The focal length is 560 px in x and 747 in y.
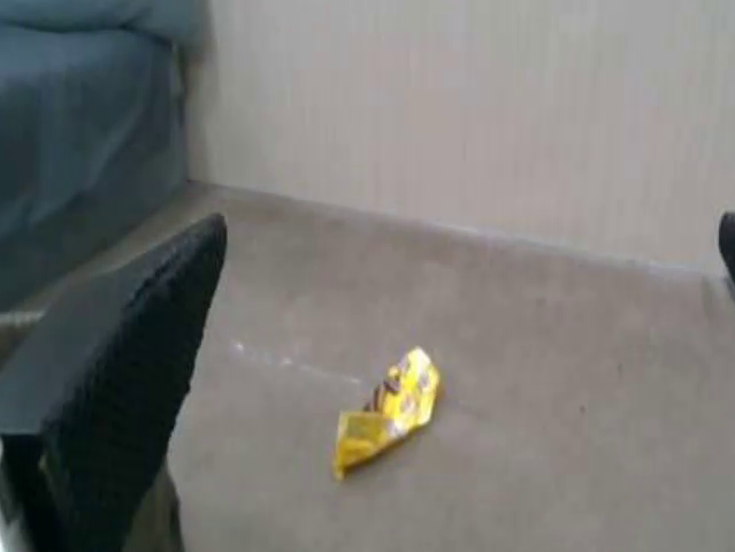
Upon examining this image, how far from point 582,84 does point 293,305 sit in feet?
2.01

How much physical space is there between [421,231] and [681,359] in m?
0.55

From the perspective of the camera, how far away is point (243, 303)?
1031mm

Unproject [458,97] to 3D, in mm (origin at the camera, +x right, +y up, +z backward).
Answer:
(185, 270, -1107)

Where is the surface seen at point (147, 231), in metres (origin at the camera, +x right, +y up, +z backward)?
(-0.461, 0.072, -1.244)

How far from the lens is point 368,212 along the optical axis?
1.28 m

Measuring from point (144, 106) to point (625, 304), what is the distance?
982 millimetres

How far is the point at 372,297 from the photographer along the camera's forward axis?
1.03 meters

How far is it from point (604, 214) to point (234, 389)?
737 millimetres

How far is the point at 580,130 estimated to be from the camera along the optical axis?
104.0 cm

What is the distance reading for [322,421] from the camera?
80.8 cm

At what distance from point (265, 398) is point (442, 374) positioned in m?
0.27

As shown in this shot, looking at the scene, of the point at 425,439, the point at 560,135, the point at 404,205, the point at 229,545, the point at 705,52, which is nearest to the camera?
the point at 229,545

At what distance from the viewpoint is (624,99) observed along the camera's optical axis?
987mm

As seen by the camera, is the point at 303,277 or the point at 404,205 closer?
the point at 303,277

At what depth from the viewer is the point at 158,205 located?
51.43 inches

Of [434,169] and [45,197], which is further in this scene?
[434,169]

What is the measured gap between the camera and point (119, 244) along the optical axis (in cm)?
120.4

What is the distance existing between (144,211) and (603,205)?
0.97 metres

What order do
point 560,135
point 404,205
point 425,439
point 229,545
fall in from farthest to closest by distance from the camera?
point 404,205 > point 560,135 > point 425,439 > point 229,545

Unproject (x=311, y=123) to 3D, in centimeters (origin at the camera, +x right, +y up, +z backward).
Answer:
(-12.1, 25.4, -125.2)

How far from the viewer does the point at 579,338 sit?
927mm

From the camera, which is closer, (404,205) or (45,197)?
(45,197)
